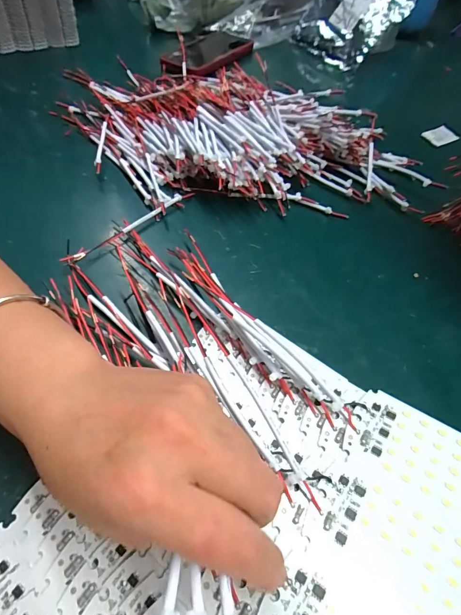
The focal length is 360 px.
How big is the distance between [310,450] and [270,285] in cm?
14.8

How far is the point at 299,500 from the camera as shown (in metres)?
0.190

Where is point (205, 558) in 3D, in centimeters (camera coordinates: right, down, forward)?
(-0.9, 8.9, 12.7)

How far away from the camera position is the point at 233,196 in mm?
380

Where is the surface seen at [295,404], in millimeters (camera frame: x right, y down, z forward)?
(41, 61, 228)

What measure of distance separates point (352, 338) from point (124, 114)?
0.378 meters

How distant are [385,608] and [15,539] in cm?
18.7

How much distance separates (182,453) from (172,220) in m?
0.266

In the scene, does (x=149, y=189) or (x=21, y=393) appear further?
(x=149, y=189)

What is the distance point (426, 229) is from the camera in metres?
0.378

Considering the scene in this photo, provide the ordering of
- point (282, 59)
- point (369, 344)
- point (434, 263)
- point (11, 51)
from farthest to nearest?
1. point (282, 59)
2. point (11, 51)
3. point (434, 263)
4. point (369, 344)

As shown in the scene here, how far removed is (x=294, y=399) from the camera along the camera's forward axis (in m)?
0.230

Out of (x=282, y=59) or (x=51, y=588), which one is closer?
(x=51, y=588)

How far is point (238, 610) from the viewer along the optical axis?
0.527 ft

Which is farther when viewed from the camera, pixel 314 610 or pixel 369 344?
pixel 369 344

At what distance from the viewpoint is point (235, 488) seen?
0.452 ft

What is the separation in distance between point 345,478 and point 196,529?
0.335ft

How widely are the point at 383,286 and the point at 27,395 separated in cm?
28.6

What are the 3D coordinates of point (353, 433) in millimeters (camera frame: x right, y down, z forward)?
(71, 72, 210)

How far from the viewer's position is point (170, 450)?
0.428 ft

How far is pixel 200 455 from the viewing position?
135mm

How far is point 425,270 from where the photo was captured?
0.340 meters

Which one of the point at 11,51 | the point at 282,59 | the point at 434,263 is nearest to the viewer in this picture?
the point at 434,263
